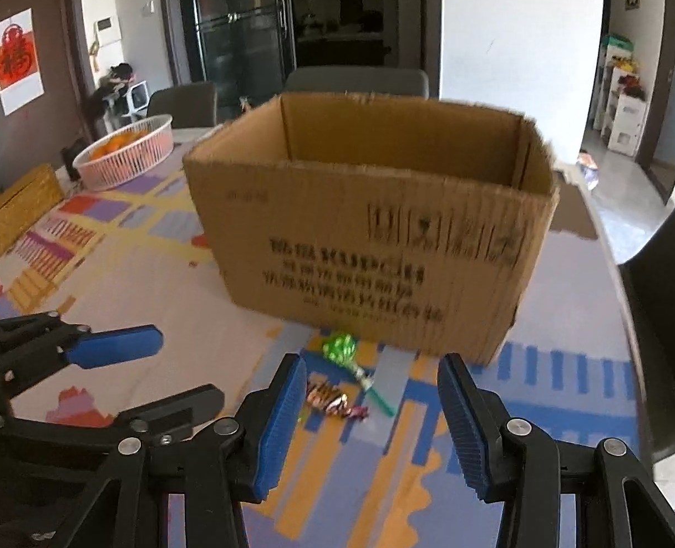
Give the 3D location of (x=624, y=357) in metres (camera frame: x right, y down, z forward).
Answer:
(0.247, 0.075, 0.213)

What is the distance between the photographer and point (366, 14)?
2.746 metres

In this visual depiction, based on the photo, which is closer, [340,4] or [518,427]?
[518,427]

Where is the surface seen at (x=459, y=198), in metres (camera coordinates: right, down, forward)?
(0.056, -0.035, 0.149)

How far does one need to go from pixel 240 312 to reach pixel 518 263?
23.6cm

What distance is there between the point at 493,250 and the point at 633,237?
6.740 ft

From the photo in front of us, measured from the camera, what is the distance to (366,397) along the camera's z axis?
0.763ft

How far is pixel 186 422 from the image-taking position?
0.402 feet

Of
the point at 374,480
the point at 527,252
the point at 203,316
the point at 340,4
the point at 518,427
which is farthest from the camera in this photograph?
the point at 340,4

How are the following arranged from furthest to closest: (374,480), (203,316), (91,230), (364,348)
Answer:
(91,230) > (203,316) > (364,348) > (374,480)

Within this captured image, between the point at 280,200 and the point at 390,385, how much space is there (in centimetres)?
14.8

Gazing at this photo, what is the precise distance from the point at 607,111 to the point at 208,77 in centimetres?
356.5

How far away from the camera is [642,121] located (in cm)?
197.1

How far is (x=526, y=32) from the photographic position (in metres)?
0.848

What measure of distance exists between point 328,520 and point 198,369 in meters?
0.159

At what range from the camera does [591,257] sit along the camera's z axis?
0.310 meters

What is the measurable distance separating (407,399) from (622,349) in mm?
202

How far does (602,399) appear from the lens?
7.59 inches

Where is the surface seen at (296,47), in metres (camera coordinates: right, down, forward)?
(-0.230, -1.109, 1.410)

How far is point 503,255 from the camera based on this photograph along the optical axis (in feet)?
0.525

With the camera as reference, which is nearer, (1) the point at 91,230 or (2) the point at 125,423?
(2) the point at 125,423

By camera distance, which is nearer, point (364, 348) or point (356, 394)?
point (356, 394)

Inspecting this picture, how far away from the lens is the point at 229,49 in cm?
153.6
